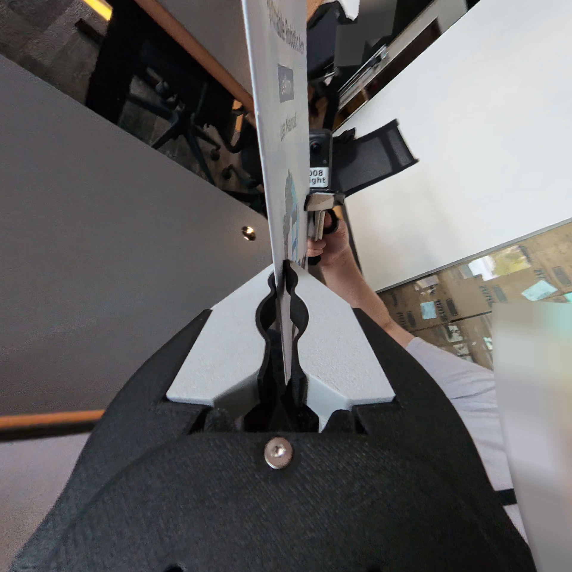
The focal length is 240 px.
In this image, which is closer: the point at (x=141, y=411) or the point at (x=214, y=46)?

The point at (x=141, y=411).

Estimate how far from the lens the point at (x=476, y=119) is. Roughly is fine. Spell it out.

Two hundred thirty centimetres.

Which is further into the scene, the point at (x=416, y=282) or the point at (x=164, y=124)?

The point at (x=416, y=282).

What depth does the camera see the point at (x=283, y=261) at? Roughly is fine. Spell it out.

Thirteen centimetres.

